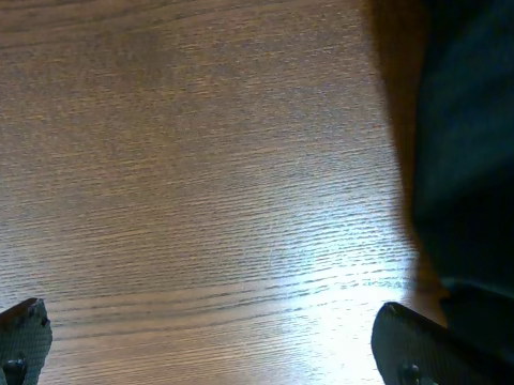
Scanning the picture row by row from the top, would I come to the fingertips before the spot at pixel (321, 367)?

yes

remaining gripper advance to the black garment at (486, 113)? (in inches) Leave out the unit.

3.1

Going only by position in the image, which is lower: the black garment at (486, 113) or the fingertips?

the fingertips

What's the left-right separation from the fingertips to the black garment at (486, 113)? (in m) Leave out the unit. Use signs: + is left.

-0.119

